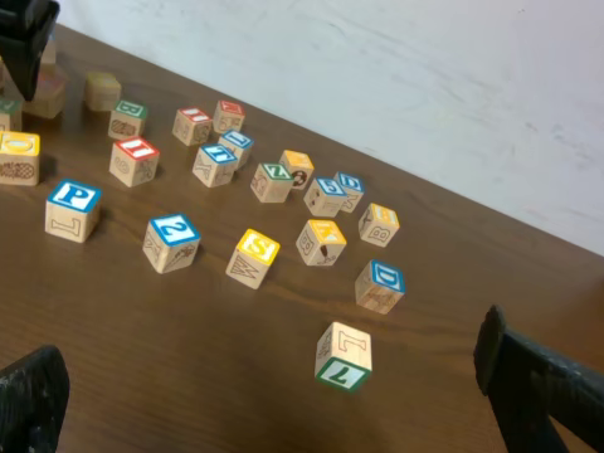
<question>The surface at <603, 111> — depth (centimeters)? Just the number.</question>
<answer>56.1</answer>
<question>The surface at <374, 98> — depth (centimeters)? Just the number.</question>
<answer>57.9</answer>
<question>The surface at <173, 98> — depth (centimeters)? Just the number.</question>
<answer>51.6</answer>
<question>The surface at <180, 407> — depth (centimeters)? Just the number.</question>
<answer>23.3</answer>
